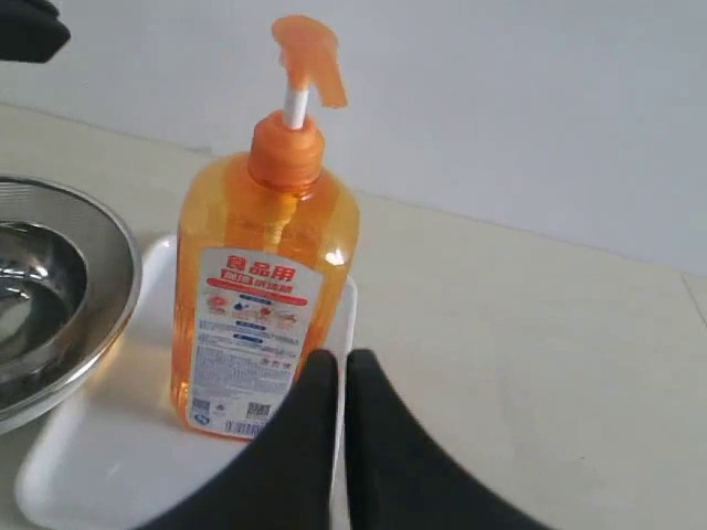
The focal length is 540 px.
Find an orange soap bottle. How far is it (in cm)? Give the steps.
Location: (268, 221)
Edges: (185, 203), (353, 254)
Span in the image = √((353 − 185)² + (254 − 203)²) = 176 px
Physical span ≈ 9.3 cm
Depth = focal length × physical span ÷ span in the image = 540 × 9.3 ÷ 176 = 28.5 cm
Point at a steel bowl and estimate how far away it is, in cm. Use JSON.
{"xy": [42, 267], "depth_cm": 42.4}
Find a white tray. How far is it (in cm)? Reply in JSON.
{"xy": [114, 458], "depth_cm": 37.6}
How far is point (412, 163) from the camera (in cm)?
61.4
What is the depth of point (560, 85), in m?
0.526
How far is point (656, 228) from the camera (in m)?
0.628
